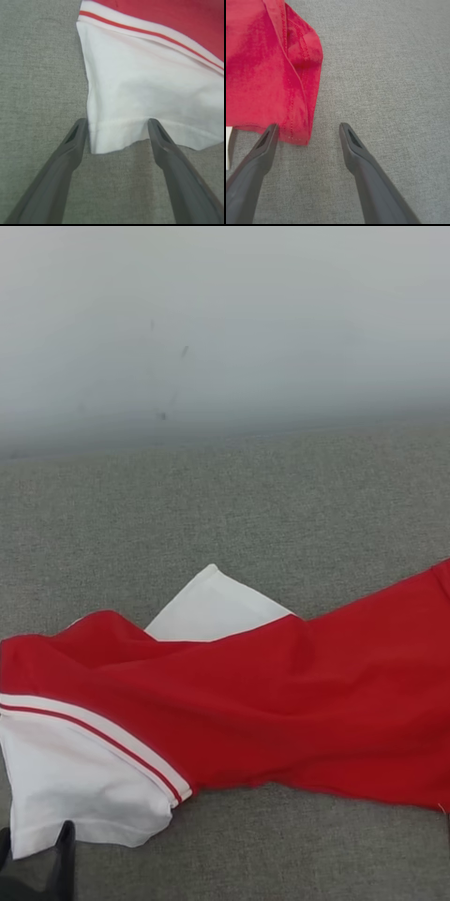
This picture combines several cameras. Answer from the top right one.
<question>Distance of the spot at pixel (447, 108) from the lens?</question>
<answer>15.1 centimeters</answer>
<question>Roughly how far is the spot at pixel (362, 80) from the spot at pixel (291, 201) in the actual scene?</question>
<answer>12.0 centimeters</answer>
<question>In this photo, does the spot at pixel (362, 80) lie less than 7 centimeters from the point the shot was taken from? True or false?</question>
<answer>false</answer>
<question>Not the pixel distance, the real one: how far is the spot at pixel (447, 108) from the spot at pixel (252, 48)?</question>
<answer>18.6 centimeters</answer>
